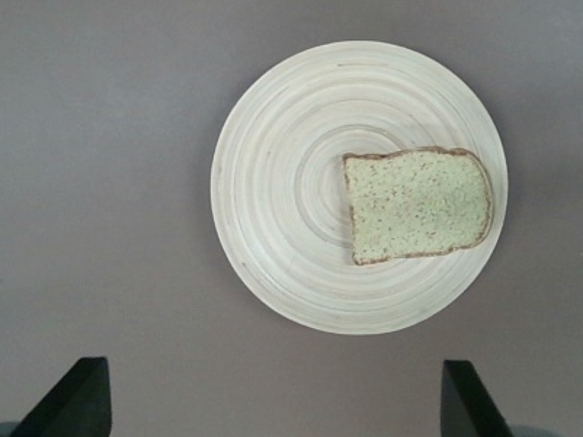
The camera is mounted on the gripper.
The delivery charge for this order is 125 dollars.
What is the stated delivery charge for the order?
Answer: The stated delivery charge is 125 dollars.
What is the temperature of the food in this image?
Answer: The temperature of the food cannot be determined from the photo.
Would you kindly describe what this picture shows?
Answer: A slice of bread with a brown crust rests on the right side of a round, pale plate with concentric rings, set on a plain grey surface, with two dark gripper fingers visible at the lower edge.
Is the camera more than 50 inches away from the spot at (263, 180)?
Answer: No
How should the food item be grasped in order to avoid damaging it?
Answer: Gently, with light pressure
